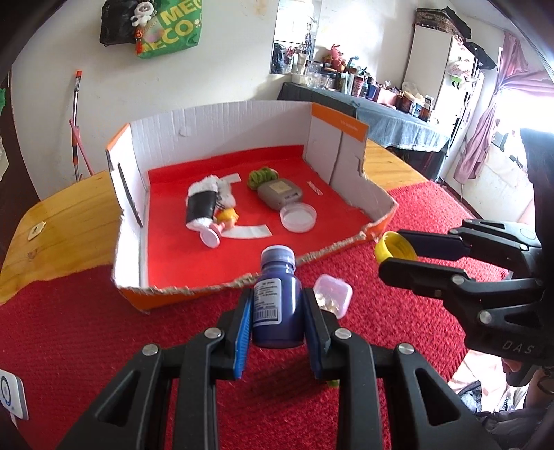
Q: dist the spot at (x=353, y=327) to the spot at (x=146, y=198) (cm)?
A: 29.4cm
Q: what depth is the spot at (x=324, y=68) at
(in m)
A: 1.008m
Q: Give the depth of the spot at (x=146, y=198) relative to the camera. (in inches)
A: 9.9in
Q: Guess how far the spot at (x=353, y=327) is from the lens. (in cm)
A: 16.7cm
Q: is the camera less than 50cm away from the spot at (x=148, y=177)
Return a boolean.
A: true
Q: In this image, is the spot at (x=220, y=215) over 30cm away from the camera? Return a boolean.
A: false
